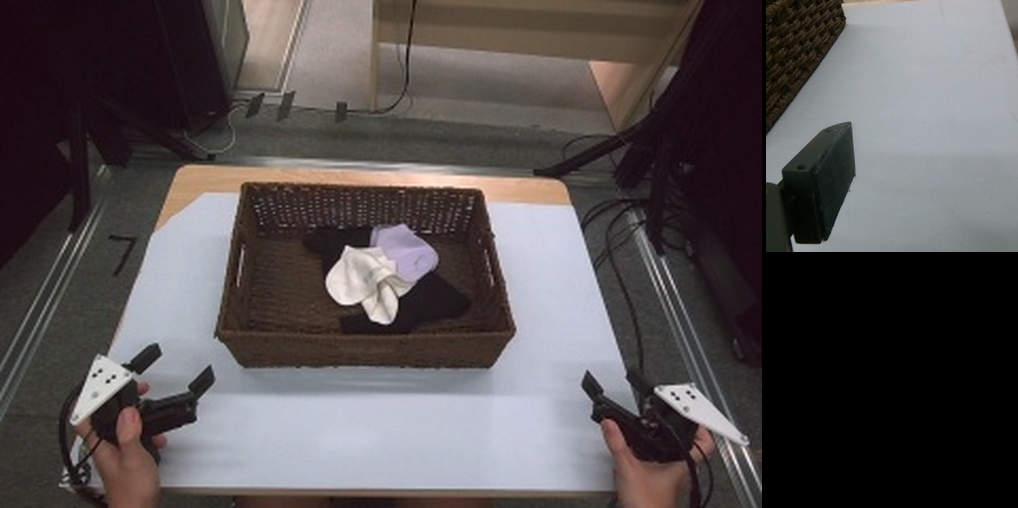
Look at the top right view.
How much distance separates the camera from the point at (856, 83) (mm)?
244 millimeters
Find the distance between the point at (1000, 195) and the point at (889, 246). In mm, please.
64 millimeters
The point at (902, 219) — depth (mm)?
134 millimeters
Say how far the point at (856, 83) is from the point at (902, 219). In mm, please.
148 millimeters
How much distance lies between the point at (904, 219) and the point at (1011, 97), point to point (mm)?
124 millimeters
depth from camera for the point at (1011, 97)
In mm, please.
185 millimeters
